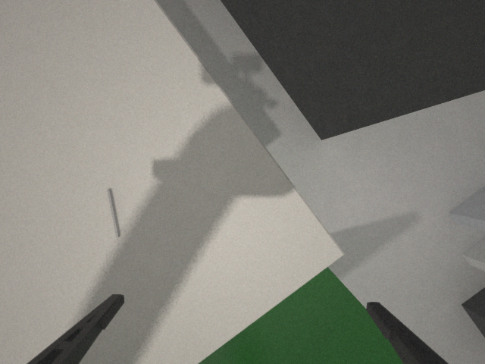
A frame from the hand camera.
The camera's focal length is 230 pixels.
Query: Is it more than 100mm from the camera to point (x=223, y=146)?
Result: Yes.
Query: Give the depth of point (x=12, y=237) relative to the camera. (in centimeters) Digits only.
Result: 22.0
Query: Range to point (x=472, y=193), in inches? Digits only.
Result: 44.4
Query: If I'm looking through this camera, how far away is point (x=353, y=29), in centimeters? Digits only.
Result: 51.9
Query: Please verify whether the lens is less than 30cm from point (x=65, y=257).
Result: Yes.
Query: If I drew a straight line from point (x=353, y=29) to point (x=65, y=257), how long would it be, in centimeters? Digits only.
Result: 65.4
